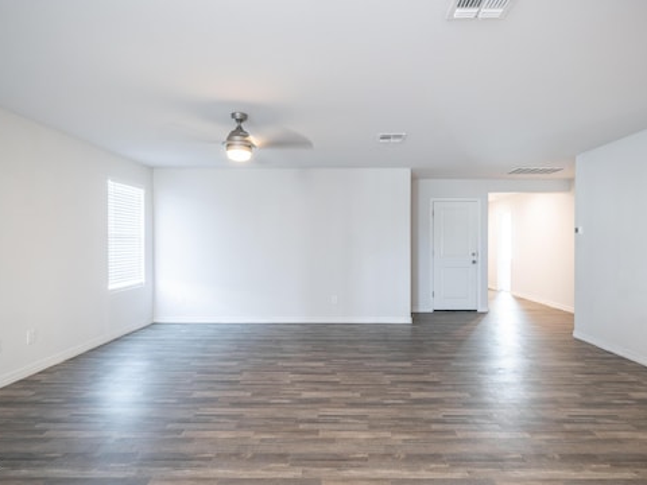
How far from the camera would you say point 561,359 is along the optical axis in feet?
12.9

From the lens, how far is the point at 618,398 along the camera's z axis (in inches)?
115

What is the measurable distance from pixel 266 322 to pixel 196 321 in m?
1.15

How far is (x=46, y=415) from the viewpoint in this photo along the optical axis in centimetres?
291

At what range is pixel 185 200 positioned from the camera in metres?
6.06

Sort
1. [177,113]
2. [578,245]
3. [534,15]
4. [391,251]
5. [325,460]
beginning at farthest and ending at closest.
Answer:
[391,251]
[578,245]
[177,113]
[325,460]
[534,15]

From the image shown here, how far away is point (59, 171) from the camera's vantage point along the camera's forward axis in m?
4.18

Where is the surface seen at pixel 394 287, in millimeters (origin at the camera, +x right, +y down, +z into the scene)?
(1194, 751, 5910)

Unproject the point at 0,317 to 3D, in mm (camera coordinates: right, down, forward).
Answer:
(-2917, 681, 3491)

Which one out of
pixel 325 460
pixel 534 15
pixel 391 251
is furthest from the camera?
pixel 391 251

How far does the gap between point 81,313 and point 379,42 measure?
177 inches

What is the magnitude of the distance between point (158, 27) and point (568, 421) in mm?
3757

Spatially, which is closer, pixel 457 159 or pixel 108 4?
pixel 108 4

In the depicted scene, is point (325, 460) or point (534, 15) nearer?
point (534, 15)

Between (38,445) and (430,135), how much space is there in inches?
166

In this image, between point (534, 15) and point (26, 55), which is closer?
point (534, 15)

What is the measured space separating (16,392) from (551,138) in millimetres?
5884

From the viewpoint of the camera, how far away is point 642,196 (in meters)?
3.74

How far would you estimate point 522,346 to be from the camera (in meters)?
4.42

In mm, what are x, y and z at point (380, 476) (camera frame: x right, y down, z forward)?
(333, 1332, 2032)

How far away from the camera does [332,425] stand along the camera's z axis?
2.62m

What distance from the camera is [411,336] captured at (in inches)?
200

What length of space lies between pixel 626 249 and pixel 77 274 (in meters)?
6.42
